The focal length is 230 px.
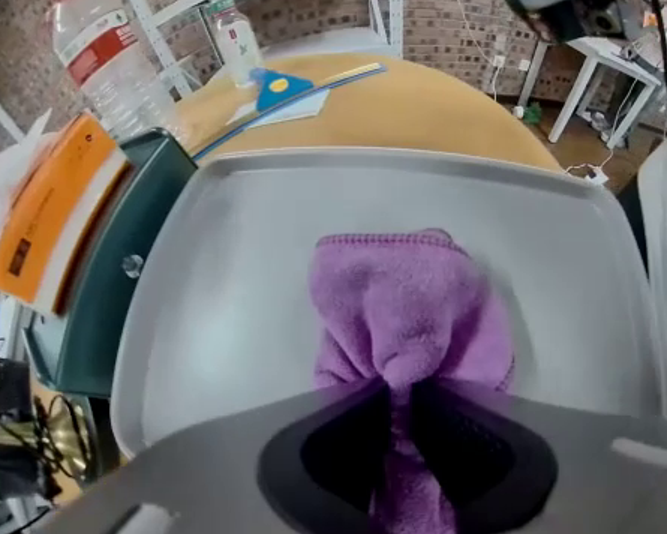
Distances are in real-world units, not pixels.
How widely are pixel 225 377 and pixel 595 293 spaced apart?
25.3 cm

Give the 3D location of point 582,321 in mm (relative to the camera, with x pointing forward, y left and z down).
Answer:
(83, -151, 36)

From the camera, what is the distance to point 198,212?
0.200 meters

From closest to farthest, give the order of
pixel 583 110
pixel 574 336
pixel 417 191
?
pixel 574 336
pixel 417 191
pixel 583 110

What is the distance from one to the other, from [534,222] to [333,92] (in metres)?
0.310

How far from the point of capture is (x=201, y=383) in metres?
0.140

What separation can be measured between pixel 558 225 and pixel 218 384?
10.24 inches

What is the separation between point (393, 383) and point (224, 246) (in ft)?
0.513

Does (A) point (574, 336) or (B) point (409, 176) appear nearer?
(A) point (574, 336)

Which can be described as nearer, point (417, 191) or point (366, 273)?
point (366, 273)

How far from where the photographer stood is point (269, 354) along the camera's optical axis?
5.33 inches

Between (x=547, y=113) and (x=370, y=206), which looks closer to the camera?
(x=370, y=206)

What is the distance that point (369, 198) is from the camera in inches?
6.18

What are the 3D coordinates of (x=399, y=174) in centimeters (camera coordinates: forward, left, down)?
(15.8, -4.7, -7.1)

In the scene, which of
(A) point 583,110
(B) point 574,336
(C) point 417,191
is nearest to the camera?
(B) point 574,336

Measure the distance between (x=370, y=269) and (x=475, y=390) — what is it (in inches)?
2.58

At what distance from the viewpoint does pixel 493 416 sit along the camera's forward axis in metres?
0.050

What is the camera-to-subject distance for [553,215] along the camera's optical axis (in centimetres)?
11.3

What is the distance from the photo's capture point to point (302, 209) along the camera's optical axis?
16.8 centimetres

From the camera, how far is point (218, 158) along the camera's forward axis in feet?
0.654

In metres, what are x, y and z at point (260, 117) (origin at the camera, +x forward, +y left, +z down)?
(0.293, 0.113, -0.206)

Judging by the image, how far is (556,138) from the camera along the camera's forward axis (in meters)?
0.856

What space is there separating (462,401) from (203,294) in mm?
177
